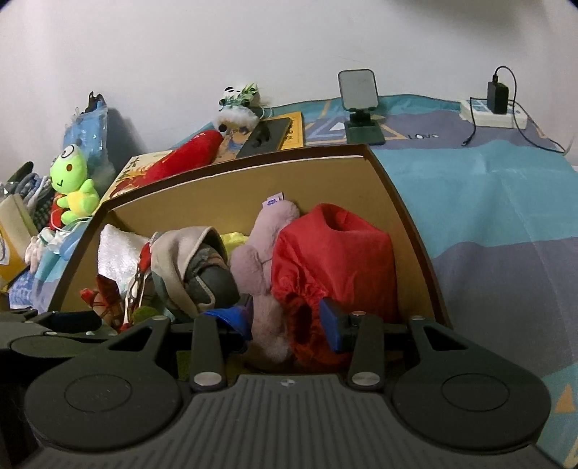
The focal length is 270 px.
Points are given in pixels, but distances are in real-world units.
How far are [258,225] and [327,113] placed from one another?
1.368 ft

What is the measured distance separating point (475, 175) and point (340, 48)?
36.1 cm

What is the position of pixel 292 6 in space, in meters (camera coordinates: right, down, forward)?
(0.006, -0.451, 0.381)

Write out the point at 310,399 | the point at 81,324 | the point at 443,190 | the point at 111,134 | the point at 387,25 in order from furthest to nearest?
the point at 111,134 → the point at 387,25 → the point at 443,190 → the point at 81,324 → the point at 310,399

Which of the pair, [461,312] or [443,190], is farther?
[443,190]

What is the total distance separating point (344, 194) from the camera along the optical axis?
0.889 ft

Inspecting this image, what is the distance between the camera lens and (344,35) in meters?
0.420

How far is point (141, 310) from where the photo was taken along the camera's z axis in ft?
0.585

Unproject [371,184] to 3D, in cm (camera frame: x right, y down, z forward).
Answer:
(7.4, -4.7, 23.2)

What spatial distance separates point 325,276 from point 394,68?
20.40 inches

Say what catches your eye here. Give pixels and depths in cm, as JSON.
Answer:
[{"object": "blue bedspread", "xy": [488, 202], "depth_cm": 28.3}, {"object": "cardboard box", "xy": [231, 180], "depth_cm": 27.1}, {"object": "phone stand", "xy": [361, 108], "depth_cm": 42.7}, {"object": "plugged-in charger", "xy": [497, 93], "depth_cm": 35.5}, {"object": "pink plush", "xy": [260, 267], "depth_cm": 21.4}]

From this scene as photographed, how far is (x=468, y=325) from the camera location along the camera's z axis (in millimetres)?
196

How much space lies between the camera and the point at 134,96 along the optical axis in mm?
537

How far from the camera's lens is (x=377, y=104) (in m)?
0.420

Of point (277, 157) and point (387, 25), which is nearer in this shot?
point (277, 157)

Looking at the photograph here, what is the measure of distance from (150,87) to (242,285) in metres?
0.597

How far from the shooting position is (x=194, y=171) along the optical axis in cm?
26.9

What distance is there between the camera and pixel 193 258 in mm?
189
